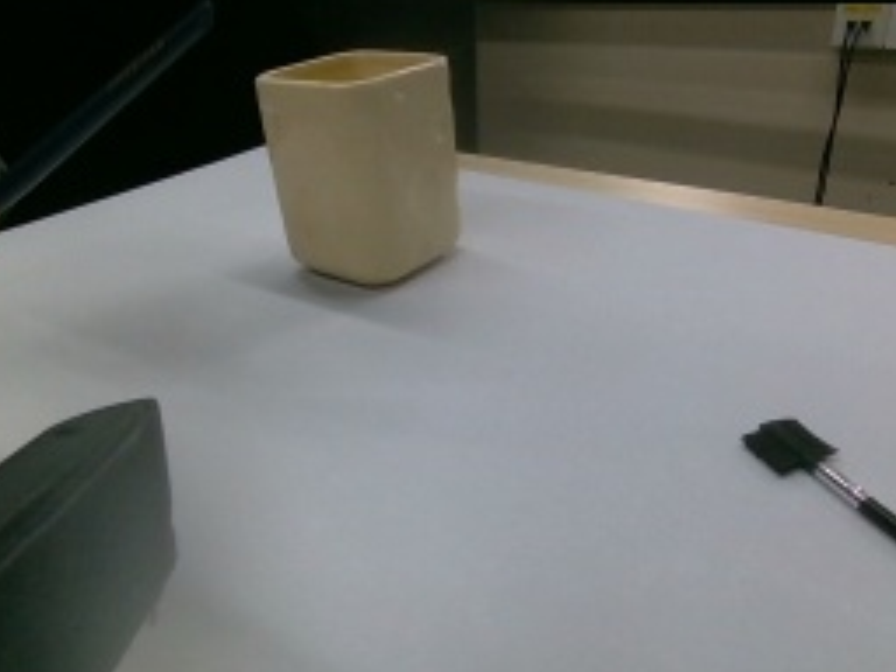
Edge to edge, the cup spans 99 mm.
